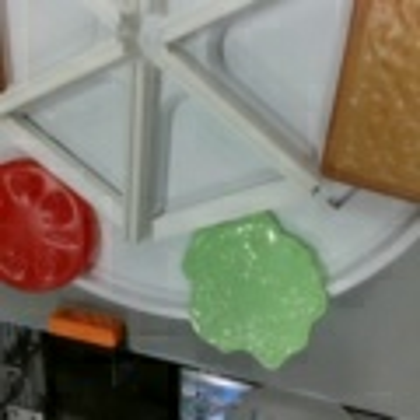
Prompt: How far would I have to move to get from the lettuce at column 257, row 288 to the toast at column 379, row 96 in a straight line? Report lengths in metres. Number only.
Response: 0.102

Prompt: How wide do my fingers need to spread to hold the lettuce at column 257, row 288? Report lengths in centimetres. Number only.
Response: 6.9

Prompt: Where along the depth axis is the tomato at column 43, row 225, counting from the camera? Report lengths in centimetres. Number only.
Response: 26.9

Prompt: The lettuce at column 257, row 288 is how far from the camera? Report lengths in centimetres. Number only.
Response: 24.6

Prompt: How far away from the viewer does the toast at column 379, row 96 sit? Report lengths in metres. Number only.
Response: 0.191

